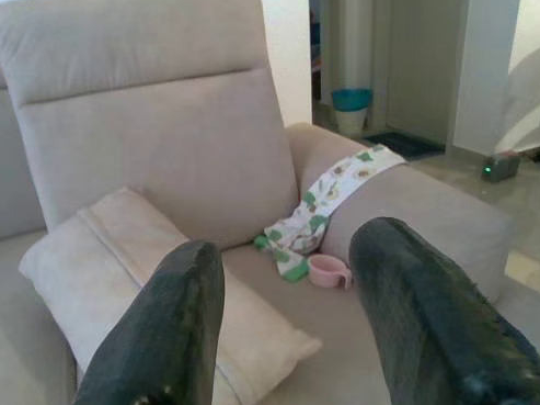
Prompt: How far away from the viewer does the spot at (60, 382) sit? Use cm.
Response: 70.8 centimetres

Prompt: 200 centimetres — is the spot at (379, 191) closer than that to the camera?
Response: Yep

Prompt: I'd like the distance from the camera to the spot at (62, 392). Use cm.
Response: 69.2 centimetres

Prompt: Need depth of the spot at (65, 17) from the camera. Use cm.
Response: 84.7 centimetres

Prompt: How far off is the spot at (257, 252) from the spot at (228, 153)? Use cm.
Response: 23.7 centimetres

